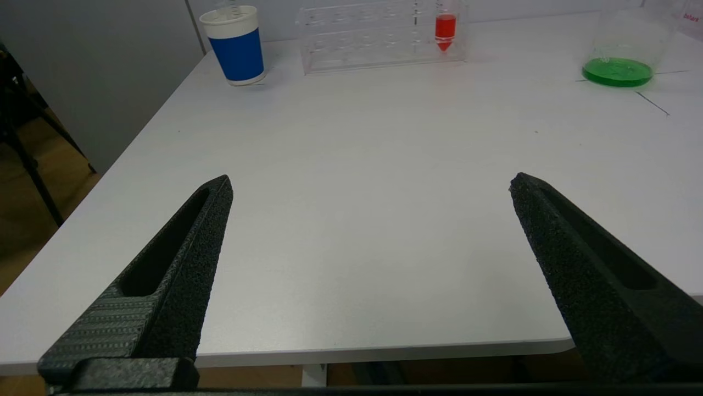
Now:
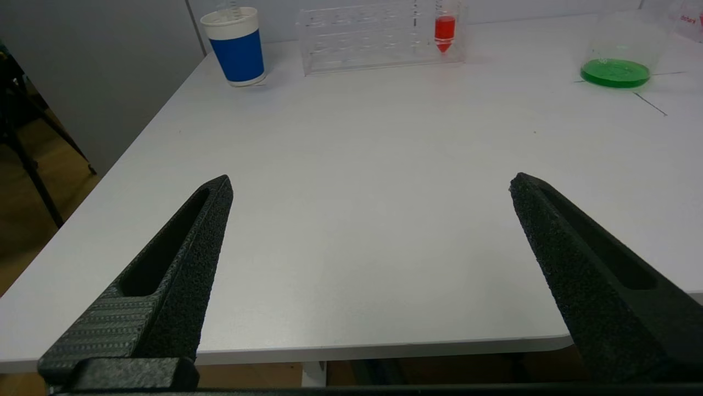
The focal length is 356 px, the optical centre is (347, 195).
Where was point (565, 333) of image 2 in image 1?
[567, 336]
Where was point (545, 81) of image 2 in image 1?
[546, 80]
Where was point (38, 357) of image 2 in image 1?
[38, 358]
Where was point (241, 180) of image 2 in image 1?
[241, 180]
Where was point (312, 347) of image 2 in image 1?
[312, 350]
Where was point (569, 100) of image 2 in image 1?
[571, 100]
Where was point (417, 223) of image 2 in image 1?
[417, 223]
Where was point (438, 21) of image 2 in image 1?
[439, 19]
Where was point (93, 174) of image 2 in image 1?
[93, 172]
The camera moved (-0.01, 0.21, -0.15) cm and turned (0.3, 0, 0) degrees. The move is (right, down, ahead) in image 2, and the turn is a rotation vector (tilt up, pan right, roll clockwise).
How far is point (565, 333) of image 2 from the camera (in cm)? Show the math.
Same point in image 1: (567, 336)
Lens distortion: small
Corrected for the turn = (567, 336) rotated by (-0.3, 0, 0) degrees = (567, 338)
Shift in y = 338 - 333 = 5 px, too small to triangulate
Depth ≈ 20.8 cm
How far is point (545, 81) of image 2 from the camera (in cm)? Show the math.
Same point in image 1: (546, 80)
Lens distortion: small
Corrected for the turn = (546, 80) rotated by (-0.3, 0, 0) degrees = (546, 82)
Shift in x = 546 - 545 = 1 px, too small to triangulate
Depth ≈ 44.2 cm
